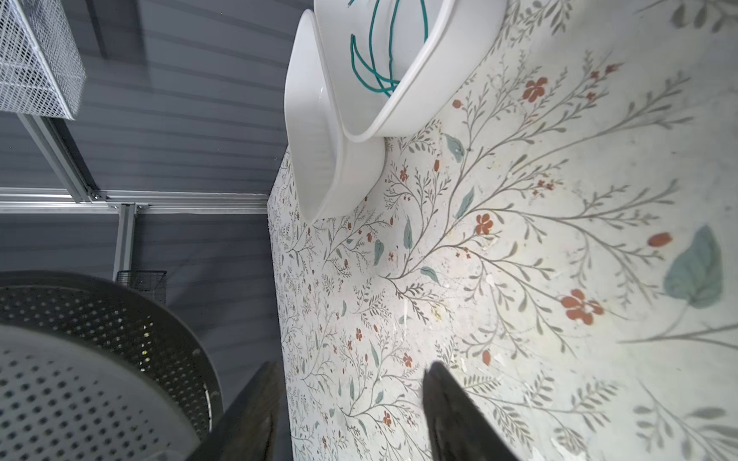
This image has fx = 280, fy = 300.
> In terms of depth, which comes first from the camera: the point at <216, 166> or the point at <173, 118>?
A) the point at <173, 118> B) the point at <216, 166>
A
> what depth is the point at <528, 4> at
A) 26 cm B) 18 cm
B
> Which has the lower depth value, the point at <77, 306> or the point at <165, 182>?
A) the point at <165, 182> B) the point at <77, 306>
B
